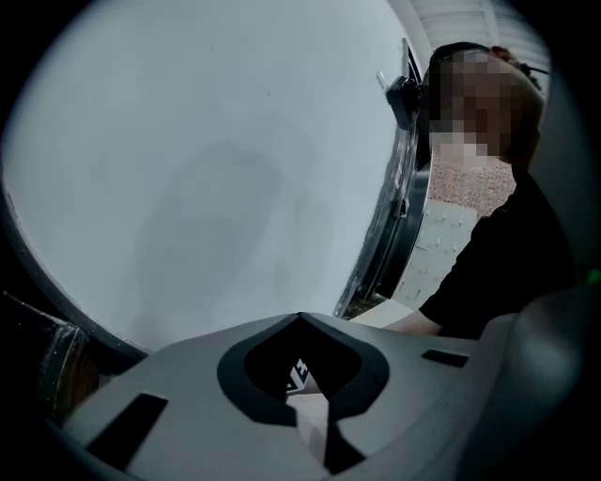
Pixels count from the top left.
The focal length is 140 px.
<question>Give the 3D distance separating point (419, 189) and point (300, 119).</question>
<answer>It comes to 258.6cm.</answer>
<question>depth from camera for point (379, 299)</question>
<answer>Estimated at 136.4cm.</answer>
<question>What's the z-distance of point (300, 119) from the camera?</question>
<answer>Estimated at 29.9cm.</answer>
